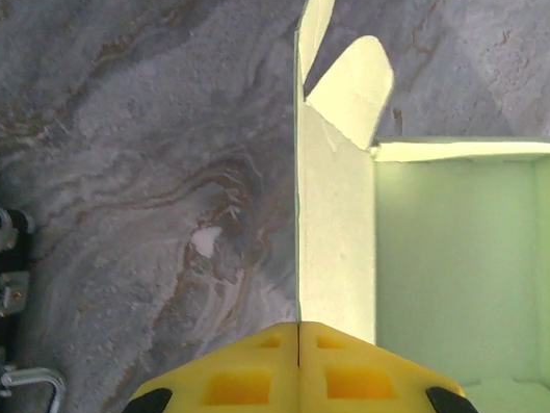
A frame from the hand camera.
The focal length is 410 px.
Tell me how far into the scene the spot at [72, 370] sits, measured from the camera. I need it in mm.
284 mm

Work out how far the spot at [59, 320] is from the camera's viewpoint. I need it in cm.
28.7 cm

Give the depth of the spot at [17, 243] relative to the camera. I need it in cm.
26.7 cm

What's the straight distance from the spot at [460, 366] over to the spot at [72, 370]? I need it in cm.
25.4 cm

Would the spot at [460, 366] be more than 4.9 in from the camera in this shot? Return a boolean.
true

